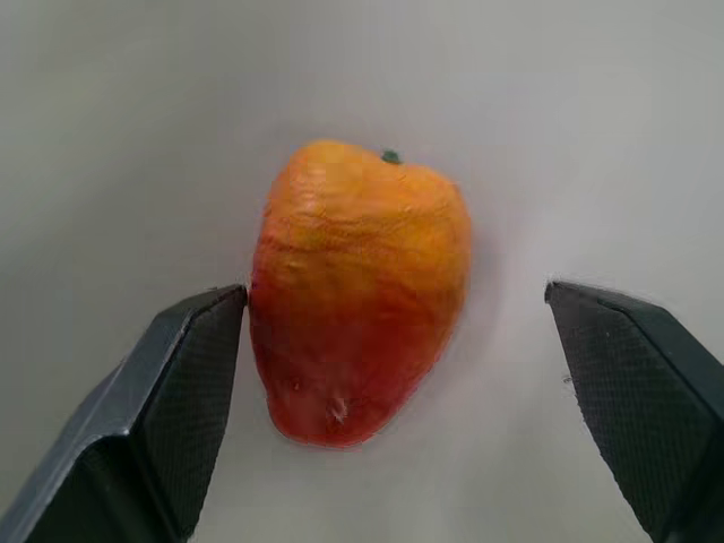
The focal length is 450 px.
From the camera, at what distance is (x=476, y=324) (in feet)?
0.393

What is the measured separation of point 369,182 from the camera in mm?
95

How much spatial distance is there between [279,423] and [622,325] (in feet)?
0.230

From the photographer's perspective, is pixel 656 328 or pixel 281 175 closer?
pixel 656 328

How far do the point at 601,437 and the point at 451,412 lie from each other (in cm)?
4.0

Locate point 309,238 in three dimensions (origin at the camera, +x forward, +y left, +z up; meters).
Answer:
(0.089, 0.009, 0.007)

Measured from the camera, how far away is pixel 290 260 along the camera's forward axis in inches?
3.55

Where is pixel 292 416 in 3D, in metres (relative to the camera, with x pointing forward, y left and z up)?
(0.096, 0.014, -0.031)

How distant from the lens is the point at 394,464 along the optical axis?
0.110m

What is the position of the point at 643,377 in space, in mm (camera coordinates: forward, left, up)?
(69, -45, -17)

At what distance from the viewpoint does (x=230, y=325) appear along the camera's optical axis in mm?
89

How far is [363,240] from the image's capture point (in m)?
0.089

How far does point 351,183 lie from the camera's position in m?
0.094

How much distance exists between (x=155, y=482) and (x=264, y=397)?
0.051 m

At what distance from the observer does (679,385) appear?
0.062 m

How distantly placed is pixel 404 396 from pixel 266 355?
0.105 feet

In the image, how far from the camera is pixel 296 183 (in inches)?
3.72

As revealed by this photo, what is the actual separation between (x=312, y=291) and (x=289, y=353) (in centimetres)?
1.5

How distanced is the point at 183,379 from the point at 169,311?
1.4cm

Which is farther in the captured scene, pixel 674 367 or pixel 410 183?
pixel 410 183
